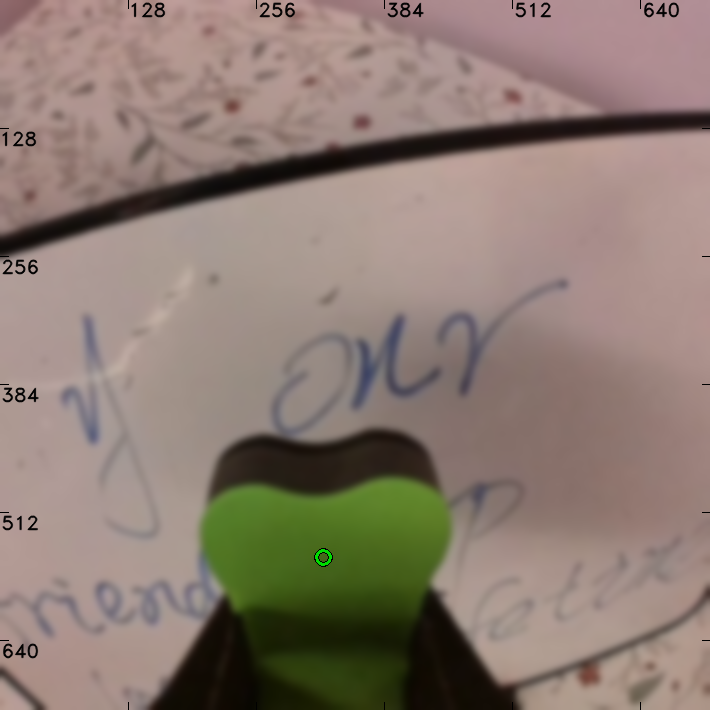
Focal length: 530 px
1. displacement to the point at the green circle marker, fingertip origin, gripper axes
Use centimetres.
0.2 left, 2.6 up, 1.0 back
